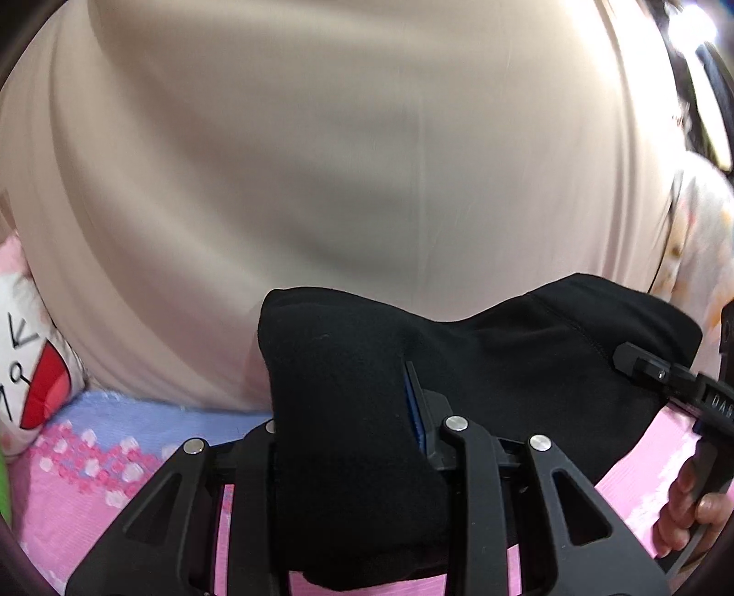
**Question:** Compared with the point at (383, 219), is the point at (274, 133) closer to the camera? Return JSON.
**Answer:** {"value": true}

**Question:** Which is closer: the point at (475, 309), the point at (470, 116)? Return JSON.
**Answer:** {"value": "point at (470, 116)"}

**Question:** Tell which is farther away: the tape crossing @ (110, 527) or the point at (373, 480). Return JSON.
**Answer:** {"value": null}

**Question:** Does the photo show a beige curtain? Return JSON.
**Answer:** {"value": true}

